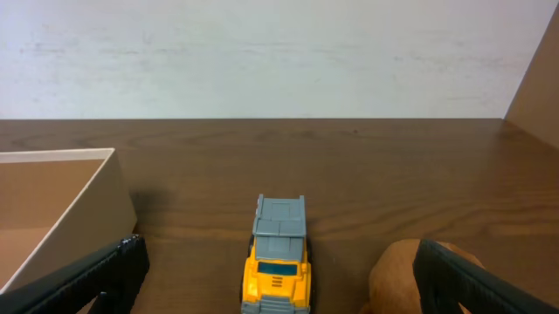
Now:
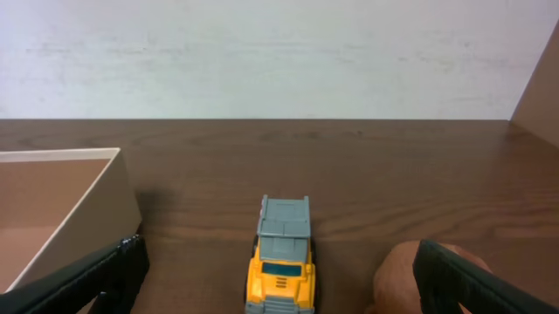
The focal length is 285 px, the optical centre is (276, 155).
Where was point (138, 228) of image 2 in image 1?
[134, 228]
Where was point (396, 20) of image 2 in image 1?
[391, 20]
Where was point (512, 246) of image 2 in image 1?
[505, 243]
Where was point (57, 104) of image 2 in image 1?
[51, 104]
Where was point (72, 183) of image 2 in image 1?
[66, 184]
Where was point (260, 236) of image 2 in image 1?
[256, 236]
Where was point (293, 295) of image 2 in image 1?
[288, 294]
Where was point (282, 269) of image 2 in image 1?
[278, 268]
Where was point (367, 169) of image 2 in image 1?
[362, 168]
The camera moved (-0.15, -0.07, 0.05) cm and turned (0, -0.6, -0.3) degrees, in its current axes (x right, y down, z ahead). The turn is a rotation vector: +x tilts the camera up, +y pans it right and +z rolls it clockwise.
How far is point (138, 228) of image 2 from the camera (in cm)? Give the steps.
Same point in image 1: (134, 228)
Lens distortion: small
Without the rotation = (134, 228) rotated by (0, 0.6, 0.3) degrees = (137, 227)
Disparity in x = 137 - 138 = -1 px, too small to triangulate
Depth ≈ 33.3 cm
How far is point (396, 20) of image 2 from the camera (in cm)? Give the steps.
Same point in image 1: (391, 20)
Lens distortion: small
Without the rotation = (391, 20) rotated by (0, 0.6, 0.3) degrees = (395, 20)
Disparity in x = 395 - 396 = -1 px, too small to triangulate
Depth ≈ 51.4 cm
